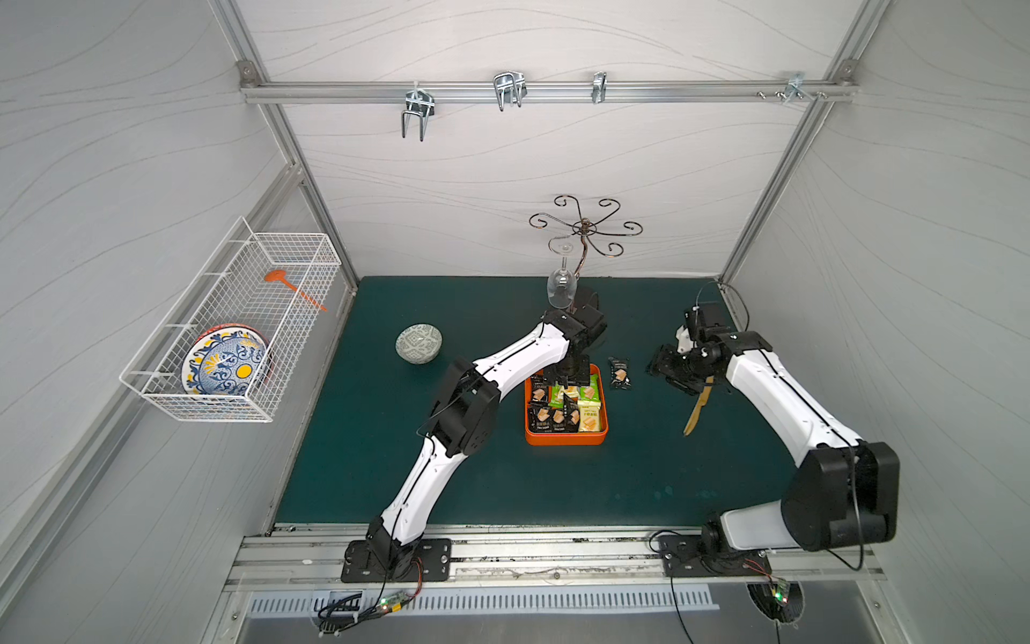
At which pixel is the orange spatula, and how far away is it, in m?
(278, 276), 0.792 m
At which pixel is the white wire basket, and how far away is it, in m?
(247, 326), 0.612 m
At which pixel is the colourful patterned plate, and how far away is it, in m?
(244, 366), 0.637 m
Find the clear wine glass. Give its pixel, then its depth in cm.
(560, 288), 91.4 cm
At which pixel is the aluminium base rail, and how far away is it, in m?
(486, 558), 0.762 m
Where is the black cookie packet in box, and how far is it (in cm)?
(540, 416), 90.7 cm
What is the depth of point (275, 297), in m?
0.77
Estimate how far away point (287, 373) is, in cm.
63.9
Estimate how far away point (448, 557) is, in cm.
74.8
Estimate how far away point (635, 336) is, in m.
0.84
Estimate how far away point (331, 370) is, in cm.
103.4
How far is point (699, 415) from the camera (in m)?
0.94
